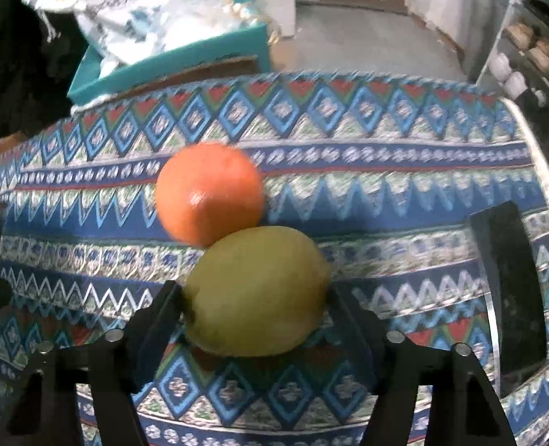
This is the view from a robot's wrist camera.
Operator: So how far is the spot at pixel (260,151) from the spot at pixel (350,152)? Report lengths in cm. Roughly is fine.
Robot: roughly 7cm
Operator: Need depth of the spot at pixel (350,152) from the camera. Report lengths in cm. Roughly is fine.
Robot: About 19cm from the camera.
Operator: Checking: how far is the spot at pixel (260,151) from my camera right now? Report lengths in cm. Roughly is fine.
Robot: About 19cm from the camera.
Operator: Between the spot at pixel (201,310) and the spot at pixel (268,340), what's the distance? Report lengths in cm. Roughly is fine.
Robot: They're about 4cm apart.
Operator: The spot at pixel (268,340) is it farther from camera than the spot at pixel (43,200)?
Robot: No
Operator: When you look at this picture and think about how far things are from the camera, which would you say is nearer, the spot at pixel (324,143) or the spot at pixel (201,310)?
Robot: The spot at pixel (201,310), it seems.
Operator: Tell me the distance from the viewpoint to the spot at pixel (354,54). Report lengths in cm. Roughly is fine.
Robot: About 81cm from the camera.
Operator: Judging from the image, how far is the spot at pixel (43,200) from the spot at pixel (324,143)? Report lengths in cm. Roughly is fine.
Robot: It's about 27cm.
